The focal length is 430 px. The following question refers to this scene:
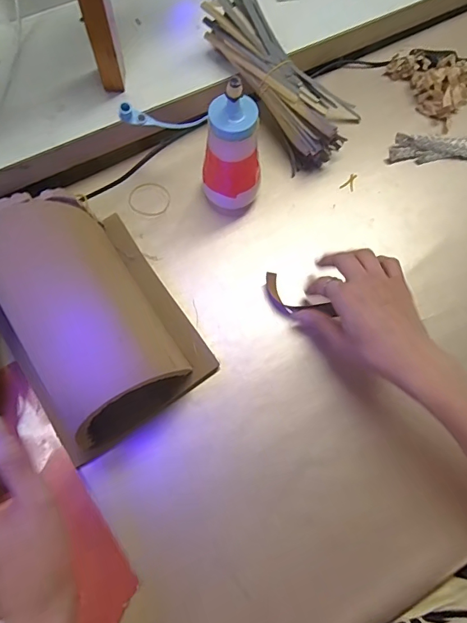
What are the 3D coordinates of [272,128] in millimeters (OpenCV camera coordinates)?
(48, -225, 517)

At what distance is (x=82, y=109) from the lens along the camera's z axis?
0.491 metres

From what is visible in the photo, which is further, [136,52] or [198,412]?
[136,52]

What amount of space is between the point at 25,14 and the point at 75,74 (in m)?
0.134

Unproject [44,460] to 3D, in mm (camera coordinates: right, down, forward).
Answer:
(-174, 136, 404)

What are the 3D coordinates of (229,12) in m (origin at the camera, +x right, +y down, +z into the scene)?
(-0.004, -0.339, 0.468)

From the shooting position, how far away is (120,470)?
1.349ft

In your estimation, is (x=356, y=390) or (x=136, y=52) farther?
(x=136, y=52)

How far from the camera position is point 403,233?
0.491m

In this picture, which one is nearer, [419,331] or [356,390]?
[419,331]

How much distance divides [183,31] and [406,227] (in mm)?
367

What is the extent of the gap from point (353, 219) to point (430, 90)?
0.203m

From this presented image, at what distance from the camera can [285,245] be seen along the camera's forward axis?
0.483m

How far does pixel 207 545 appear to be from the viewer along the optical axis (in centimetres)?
39.3

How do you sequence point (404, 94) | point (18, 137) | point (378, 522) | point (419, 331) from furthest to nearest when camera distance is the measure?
point (404, 94) > point (18, 137) > point (378, 522) > point (419, 331)

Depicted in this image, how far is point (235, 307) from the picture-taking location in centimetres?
45.5

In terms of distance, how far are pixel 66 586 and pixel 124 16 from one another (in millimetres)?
612

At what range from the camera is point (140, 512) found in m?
0.402

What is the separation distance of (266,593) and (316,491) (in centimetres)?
9.2

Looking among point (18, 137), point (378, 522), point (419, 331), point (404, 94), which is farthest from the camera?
point (404, 94)

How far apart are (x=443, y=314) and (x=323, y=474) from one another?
0.684 feet

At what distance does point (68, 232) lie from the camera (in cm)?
37.7

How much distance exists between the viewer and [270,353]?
442 mm
